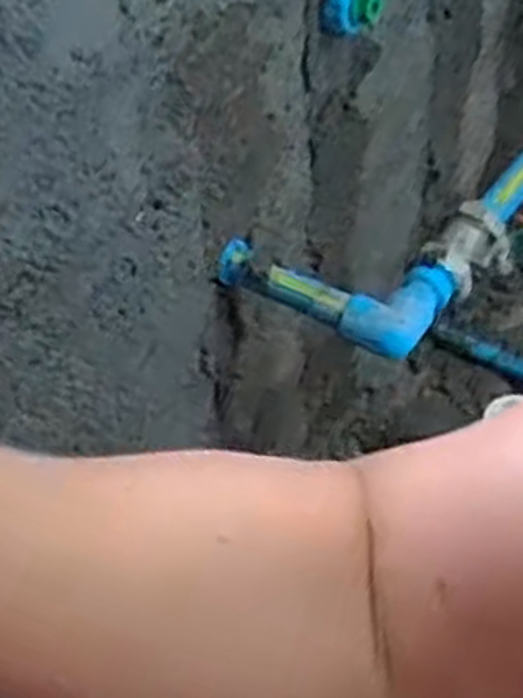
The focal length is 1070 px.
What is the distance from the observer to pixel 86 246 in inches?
24.57

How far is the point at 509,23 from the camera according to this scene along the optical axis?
1090 mm

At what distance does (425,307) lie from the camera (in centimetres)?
72.6

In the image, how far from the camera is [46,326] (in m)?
0.62

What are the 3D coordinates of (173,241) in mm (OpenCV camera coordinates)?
(-57, -70, 707)

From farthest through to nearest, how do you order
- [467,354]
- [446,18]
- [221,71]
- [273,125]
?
[467,354] > [446,18] > [273,125] > [221,71]

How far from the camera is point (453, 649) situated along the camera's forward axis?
0.31 m

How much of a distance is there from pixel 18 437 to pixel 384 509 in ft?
1.20

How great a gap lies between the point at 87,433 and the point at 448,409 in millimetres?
575

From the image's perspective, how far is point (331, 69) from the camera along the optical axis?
31.03 inches

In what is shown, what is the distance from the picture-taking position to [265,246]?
32.28 inches

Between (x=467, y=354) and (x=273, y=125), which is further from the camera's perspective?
(x=467, y=354)

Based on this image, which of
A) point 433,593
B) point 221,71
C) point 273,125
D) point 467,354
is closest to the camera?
point 433,593

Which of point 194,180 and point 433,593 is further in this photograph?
point 194,180

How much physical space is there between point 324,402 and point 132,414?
0.36 metres

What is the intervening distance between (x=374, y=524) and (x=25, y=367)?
0.35 meters

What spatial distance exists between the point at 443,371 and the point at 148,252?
575 mm

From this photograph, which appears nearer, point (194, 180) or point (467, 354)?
point (194, 180)

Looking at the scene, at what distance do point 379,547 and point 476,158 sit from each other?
2.948 feet

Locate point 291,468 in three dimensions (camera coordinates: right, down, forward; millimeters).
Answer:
(10, 38, 339)

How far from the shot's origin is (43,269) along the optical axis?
0.60m

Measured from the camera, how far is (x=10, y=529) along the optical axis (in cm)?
25.0

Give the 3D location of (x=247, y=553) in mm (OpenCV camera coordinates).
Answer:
(-4, 56, 290)
